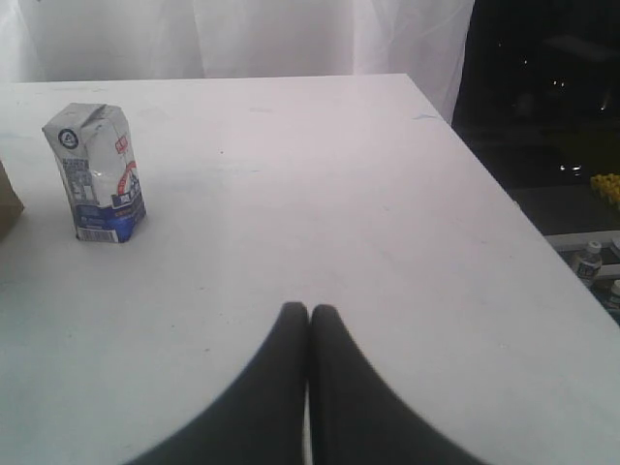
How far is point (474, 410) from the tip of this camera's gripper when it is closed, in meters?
0.196

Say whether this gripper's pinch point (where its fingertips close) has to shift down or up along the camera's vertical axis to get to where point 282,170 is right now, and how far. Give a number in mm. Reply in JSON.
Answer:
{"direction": "up", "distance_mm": 72}

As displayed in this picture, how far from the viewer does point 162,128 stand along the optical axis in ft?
1.891

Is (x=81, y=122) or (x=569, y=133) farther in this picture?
(x=569, y=133)

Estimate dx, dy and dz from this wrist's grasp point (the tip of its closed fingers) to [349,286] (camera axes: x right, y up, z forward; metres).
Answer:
(0.030, -0.025, 0.233)

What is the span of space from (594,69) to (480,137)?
0.585 metres

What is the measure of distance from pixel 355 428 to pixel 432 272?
1.014ft

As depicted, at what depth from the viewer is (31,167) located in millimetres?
503

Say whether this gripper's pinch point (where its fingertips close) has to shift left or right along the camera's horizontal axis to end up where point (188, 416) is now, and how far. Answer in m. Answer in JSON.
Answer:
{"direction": "left", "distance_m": 0.067}

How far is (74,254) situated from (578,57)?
2424 millimetres

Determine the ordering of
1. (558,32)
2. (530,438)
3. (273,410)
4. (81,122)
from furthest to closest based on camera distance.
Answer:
(558,32) → (81,122) → (530,438) → (273,410)

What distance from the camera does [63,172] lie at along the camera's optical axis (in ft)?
1.193

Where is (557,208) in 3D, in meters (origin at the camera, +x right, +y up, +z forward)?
(1.122, 0.005, 2.174)

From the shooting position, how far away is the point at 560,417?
0.878 ft

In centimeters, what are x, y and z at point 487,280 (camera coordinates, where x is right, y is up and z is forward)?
(13.3, -5.3, 35.7)

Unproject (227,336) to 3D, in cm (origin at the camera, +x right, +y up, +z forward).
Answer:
(-5.4, -8.4, 31.7)

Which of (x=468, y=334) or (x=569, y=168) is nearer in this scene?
(x=468, y=334)

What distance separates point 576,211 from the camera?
7.089 feet

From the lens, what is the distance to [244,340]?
1.031 ft

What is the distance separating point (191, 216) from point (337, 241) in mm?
134

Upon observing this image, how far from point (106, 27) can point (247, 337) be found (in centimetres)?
60.9

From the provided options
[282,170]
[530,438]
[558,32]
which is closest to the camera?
[530,438]

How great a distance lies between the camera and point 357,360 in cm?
8.9

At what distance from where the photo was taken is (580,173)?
2.380 metres

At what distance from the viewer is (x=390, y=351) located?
30.5 centimetres

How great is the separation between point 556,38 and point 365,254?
7.238 feet

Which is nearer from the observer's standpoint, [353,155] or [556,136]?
[353,155]
